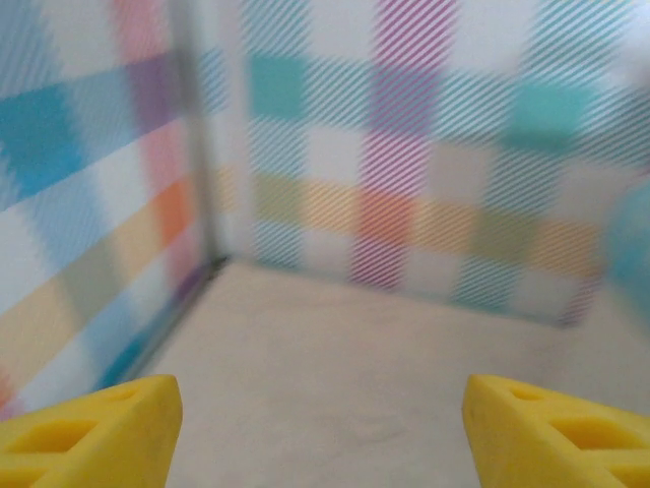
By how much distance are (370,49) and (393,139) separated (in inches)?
4.72

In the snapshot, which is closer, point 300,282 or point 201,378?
point 201,378

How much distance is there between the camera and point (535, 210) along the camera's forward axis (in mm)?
552

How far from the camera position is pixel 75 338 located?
1.516 feet

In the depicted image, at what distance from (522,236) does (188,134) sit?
516 millimetres

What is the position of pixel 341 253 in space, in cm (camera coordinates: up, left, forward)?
(-1.4, -3.8, 67.8)

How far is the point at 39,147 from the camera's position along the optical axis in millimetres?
372

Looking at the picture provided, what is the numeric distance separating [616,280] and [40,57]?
518mm

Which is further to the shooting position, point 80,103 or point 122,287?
point 122,287

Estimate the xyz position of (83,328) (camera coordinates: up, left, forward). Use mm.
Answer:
(-100, 281, 472)

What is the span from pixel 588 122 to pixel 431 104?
0.187 meters

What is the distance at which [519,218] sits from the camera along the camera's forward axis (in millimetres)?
564

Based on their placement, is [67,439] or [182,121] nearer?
[67,439]

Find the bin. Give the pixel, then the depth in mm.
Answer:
(635, 244), 282 mm

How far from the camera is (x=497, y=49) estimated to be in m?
0.461

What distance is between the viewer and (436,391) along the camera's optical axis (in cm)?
50.3

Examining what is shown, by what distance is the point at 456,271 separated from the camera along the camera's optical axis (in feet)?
2.095

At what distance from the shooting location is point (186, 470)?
413 millimetres
